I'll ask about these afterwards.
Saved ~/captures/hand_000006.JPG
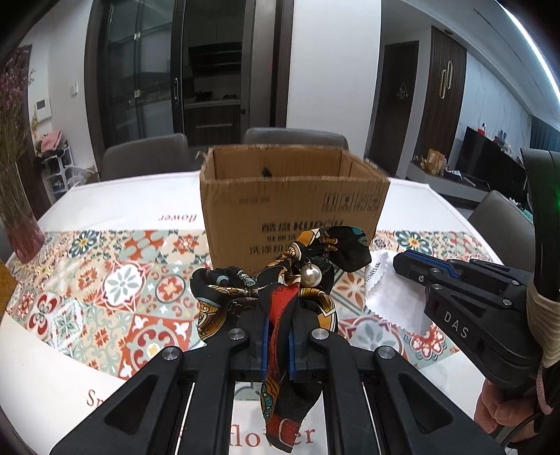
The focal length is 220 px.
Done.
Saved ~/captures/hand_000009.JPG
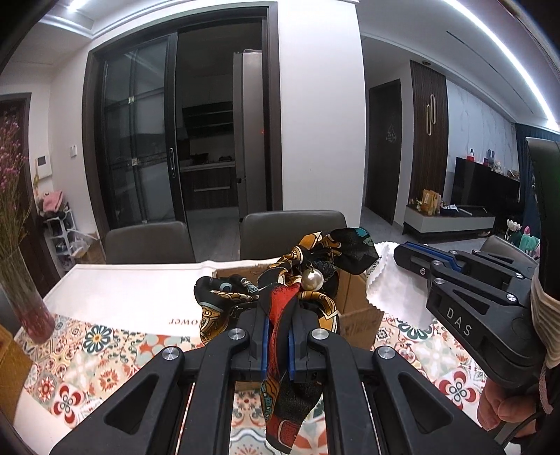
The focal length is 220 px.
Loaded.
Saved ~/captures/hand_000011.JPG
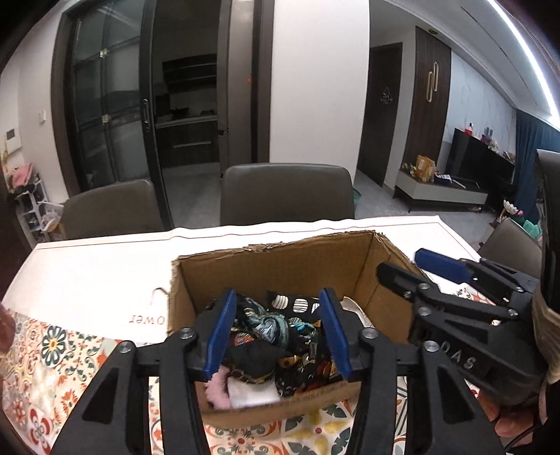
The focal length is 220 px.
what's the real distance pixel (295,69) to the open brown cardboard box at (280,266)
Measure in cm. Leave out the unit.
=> 119.1
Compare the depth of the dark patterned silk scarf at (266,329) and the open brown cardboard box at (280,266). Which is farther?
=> open brown cardboard box
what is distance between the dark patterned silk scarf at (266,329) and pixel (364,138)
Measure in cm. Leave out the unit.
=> 348.1
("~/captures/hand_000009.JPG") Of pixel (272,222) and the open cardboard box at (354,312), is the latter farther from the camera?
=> no
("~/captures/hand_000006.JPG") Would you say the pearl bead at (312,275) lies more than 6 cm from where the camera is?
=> yes
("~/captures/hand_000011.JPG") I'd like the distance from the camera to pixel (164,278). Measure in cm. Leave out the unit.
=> 36.4
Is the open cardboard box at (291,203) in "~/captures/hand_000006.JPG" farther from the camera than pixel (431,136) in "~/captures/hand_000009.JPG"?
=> no
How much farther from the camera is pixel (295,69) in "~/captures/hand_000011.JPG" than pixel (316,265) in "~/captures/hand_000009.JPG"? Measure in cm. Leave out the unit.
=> 76.1
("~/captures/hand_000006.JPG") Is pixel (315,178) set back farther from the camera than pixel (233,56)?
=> no
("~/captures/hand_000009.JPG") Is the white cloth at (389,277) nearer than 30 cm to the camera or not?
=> yes
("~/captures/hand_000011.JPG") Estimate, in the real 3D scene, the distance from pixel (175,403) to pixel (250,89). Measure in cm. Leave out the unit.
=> 142.4
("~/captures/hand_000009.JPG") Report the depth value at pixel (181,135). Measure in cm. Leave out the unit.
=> 302.8
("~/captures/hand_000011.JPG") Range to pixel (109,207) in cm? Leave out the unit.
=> 46.3
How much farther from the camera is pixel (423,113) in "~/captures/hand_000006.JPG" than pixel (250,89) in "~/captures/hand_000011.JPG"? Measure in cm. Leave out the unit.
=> 70.7
